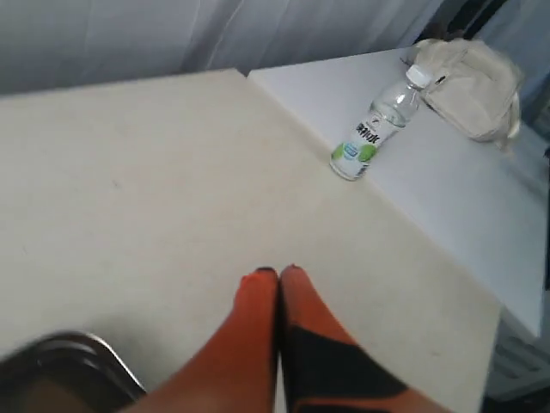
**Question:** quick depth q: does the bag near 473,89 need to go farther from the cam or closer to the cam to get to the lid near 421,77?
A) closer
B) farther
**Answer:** A) closer

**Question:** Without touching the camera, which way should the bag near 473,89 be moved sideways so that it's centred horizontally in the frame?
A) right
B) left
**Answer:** B) left

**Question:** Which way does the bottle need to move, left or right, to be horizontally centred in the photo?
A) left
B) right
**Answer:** A) left

